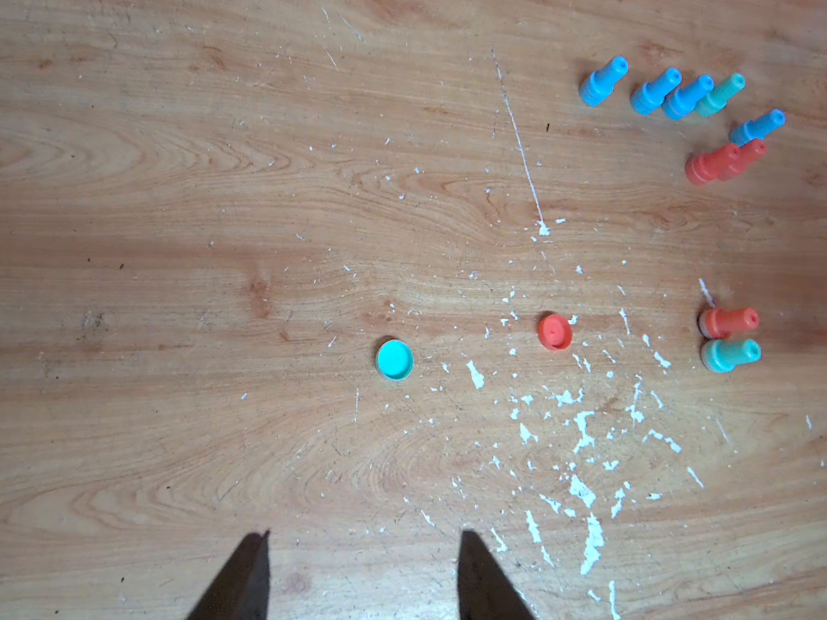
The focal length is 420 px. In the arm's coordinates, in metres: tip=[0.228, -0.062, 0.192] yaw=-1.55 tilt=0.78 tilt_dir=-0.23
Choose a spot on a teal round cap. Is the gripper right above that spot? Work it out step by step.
Teal round cap: at (396, 361)
Where the gripper would land: (288, 484)
Gap right in the picture ≈ 0.071 m
Gap up in the picture ≈ 0.074 m
Picture right, in the arm's axes = (cos(yaw), sin(yaw)) = (cos(-1.55), sin(-1.55)) = (0.021, -1.000)
Picture up, in the arm's axes = (-sin(yaw), cos(yaw)) = (1.000, 0.021)
Move = gap right * picture right + gap up * picture up = 0.071 * (0.021, -1.000) + 0.074 * (1.000, 0.021) = (0.075, -0.069) m
Goal = tip + move = (0.228, -0.062) + (0.075, -0.069) = (0.303, -0.131) m
Length of the move = sqrt(0.075^2 + (-0.069)^2) = 0.102 m
Lined up (within 0.02 m)? 0.102 >= 0.02, so no
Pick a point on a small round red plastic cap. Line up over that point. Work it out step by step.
Small round red plastic cap: at (555, 332)
Where the gripper would land: (288, 484)
Gap right in the picture ≈ 0.203 m
Gap up in the picture ≈ 0.102 m
Picture right, in the arm's axes = (cos(yaw), sin(yaw)) = (cos(-1.55), sin(-1.55)) = (0.021, -1.000)
Picture up, in the arm's axes = (-sin(yaw), cos(yaw)) = (1.000, 0.021)
Move = gap right * picture right + gap up * picture up = 0.203 * (0.021, -1.000) + 0.102 * (1.000, 0.021) = (0.106, -0.201) m
Goal = tip + move = (0.228, -0.062) + (0.106, -0.201) = (0.334, -0.263) m
Length of the move = sqrt(0.106^2 + (-0.201)^2) = 0.227 m
Lined up before moving (within 0.02 m)? 0.227 >= 0.02, so no
